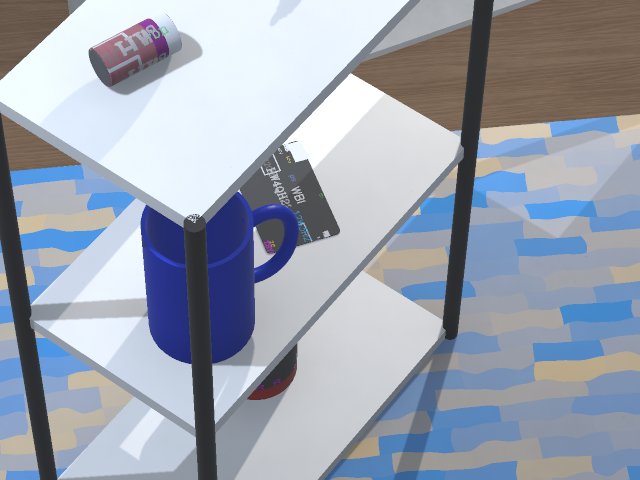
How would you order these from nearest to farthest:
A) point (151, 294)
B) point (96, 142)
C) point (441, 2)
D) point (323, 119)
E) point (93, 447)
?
1. point (96, 142)
2. point (151, 294)
3. point (323, 119)
4. point (93, 447)
5. point (441, 2)

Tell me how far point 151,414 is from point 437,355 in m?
0.232

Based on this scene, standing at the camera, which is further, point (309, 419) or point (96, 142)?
point (309, 419)

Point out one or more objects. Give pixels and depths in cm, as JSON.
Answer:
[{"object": "battery", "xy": [135, 49], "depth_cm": 141.1}, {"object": "mug", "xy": [223, 275], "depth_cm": 151.3}]

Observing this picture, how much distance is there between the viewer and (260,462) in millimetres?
1820

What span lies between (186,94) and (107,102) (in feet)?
0.154

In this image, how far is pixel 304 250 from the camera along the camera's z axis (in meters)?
1.646

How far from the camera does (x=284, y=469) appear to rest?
1.816m

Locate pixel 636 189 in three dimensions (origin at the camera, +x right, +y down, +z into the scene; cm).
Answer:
(26.3, -4.2, 198.9)

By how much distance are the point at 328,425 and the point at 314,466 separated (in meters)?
0.038

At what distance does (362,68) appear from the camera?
316.0cm

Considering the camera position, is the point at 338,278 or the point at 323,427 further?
the point at 323,427

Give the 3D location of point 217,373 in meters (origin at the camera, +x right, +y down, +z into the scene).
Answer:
(-0.068, 0.089, 1.587)

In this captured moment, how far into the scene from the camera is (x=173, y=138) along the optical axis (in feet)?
4.602

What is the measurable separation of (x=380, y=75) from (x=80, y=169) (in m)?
1.203

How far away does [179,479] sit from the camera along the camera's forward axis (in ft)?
5.939

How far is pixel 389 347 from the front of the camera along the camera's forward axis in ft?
6.173

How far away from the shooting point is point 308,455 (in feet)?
5.984
